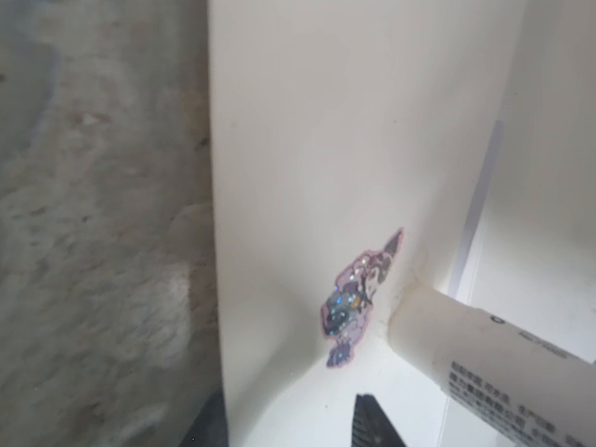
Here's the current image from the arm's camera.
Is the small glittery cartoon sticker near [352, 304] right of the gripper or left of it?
The side of the gripper that the small glittery cartoon sticker near [352, 304] is on is the right.
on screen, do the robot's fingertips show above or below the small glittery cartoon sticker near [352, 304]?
In the image, the robot's fingertips are below the small glittery cartoon sticker near [352, 304].
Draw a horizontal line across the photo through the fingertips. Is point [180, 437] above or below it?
Point [180, 437] appears below the fingertips in the photo.
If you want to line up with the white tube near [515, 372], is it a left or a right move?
Aligning the TCP with the white tube near [515, 372] requires a shift to the right.
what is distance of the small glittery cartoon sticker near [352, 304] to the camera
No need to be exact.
The distance between the lens and the small glittery cartoon sticker near [352, 304] is 4 inches.
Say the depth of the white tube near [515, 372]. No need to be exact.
The white tube near [515, 372] sits 4 inches from the camera.
